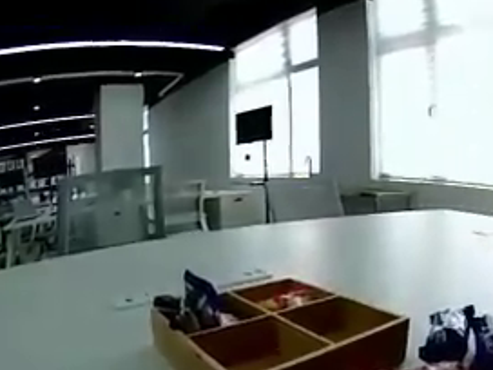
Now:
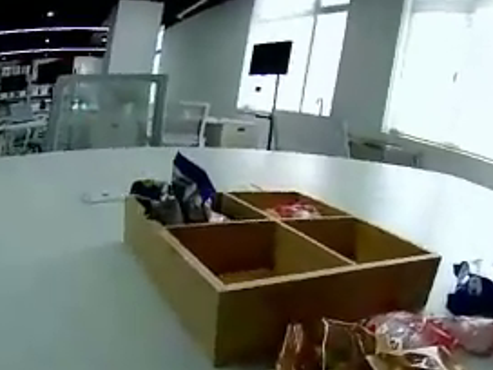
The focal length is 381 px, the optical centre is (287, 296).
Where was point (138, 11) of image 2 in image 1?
[120, 95]
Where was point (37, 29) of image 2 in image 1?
[25, 124]
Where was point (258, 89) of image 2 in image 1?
[247, 157]
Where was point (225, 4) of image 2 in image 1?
[202, 77]
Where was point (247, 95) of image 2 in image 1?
[238, 164]
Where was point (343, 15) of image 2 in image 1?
[314, 70]
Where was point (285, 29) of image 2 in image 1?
[262, 93]
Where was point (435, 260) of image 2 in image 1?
[404, 323]
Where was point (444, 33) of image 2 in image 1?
[411, 69]
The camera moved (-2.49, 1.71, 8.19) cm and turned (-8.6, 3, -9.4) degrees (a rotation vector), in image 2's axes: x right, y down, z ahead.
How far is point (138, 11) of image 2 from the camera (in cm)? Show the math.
Same point in image 1: (120, 95)
Lens distortion: too large to triangulate
Depth ≈ 400.4 cm
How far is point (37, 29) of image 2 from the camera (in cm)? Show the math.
Same point in image 1: (25, 124)
Lens distortion: too large to triangulate
Depth ≈ 393.4 cm
